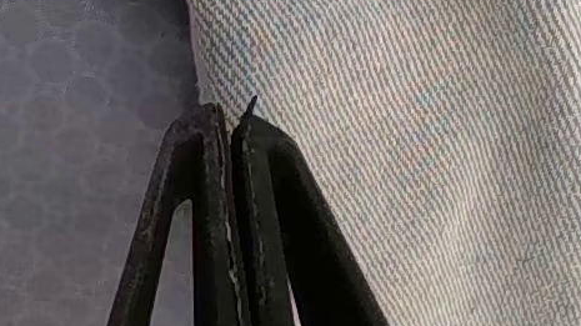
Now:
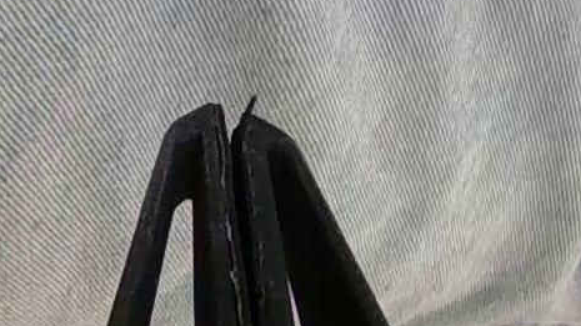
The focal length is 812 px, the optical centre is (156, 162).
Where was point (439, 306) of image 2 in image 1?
out of view
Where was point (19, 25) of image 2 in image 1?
hidden
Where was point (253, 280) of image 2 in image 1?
on the gripper
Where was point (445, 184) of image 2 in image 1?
out of view
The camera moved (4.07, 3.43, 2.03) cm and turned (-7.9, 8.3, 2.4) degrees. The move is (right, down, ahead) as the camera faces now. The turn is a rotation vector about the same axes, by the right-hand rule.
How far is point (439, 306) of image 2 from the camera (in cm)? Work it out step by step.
Match in image 1: out of view, so can't triangulate
Estimated depth ~ 29.8 cm
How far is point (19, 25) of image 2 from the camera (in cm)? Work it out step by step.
Match in image 1: hidden, so can't triangulate
Estimated depth ~ 15.4 cm
